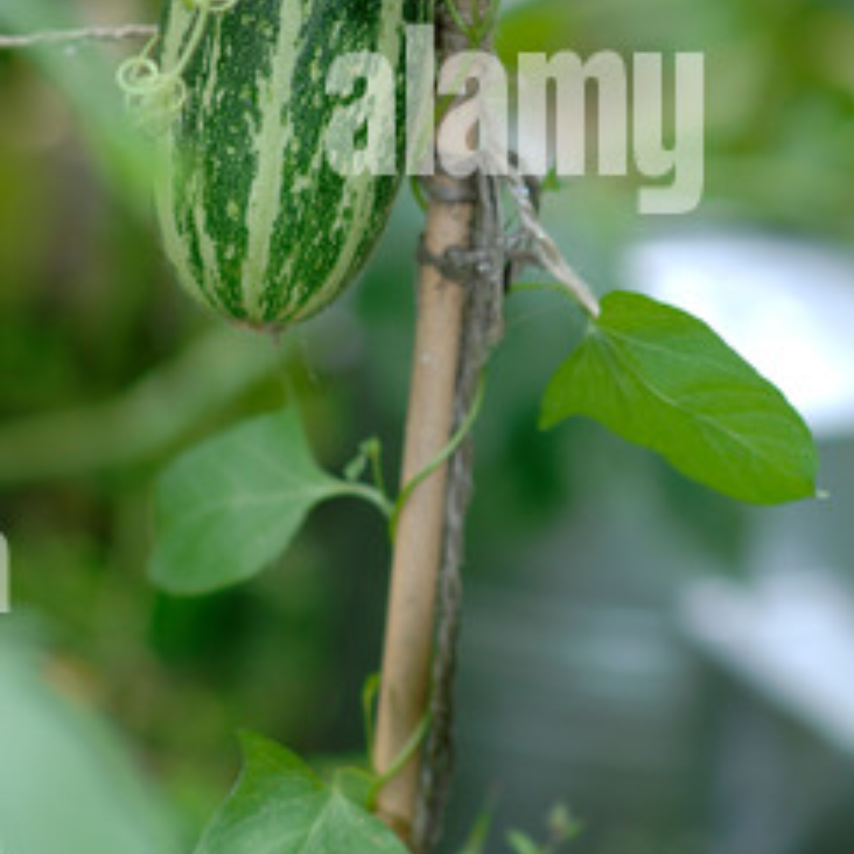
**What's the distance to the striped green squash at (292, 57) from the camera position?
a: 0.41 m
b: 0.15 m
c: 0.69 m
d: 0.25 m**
c

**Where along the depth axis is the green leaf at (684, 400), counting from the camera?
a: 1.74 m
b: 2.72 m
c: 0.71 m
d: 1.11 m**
c

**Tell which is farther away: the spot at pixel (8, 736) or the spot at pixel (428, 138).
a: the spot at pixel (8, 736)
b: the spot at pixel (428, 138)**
b

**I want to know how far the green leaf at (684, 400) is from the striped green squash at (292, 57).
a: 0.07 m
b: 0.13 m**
b

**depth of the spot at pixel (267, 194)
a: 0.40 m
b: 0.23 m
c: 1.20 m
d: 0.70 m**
d

